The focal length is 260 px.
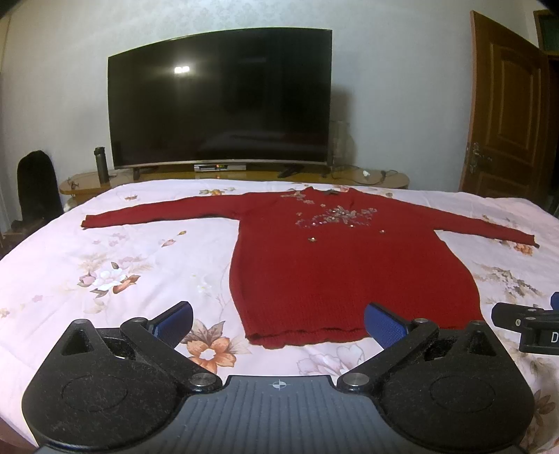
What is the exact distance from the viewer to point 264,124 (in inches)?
46.87

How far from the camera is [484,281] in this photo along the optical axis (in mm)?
339

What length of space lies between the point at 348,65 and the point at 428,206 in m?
1.027

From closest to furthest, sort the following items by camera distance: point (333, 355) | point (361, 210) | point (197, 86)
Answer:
1. point (333, 355)
2. point (361, 210)
3. point (197, 86)

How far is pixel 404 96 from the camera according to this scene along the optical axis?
1283 mm

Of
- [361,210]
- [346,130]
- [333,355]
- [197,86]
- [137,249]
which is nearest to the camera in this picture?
[333,355]

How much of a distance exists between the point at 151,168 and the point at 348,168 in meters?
1.130

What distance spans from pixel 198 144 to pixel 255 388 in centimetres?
136.6

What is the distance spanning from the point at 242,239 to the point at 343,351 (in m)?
0.319

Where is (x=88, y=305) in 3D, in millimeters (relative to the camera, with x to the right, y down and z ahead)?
(-320, 109, 343)

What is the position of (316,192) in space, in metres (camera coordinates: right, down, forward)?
(0.109, -0.143, 0.773)

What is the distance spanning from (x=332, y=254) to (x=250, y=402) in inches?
17.26

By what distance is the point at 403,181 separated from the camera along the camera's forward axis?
51.88 inches

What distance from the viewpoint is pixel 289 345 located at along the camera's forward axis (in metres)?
0.288

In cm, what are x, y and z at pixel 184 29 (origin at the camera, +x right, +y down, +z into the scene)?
(-57.4, -127.5, 111.7)

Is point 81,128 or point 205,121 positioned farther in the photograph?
point 81,128

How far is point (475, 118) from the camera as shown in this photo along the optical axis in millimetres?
1174

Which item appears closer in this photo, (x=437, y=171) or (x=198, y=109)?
(x=198, y=109)

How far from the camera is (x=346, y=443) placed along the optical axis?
40 mm

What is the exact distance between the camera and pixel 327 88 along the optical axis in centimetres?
108.4

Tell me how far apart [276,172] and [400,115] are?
85.9 centimetres

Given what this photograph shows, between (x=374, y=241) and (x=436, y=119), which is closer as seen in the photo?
(x=374, y=241)

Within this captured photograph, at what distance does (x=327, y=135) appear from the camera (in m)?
1.204
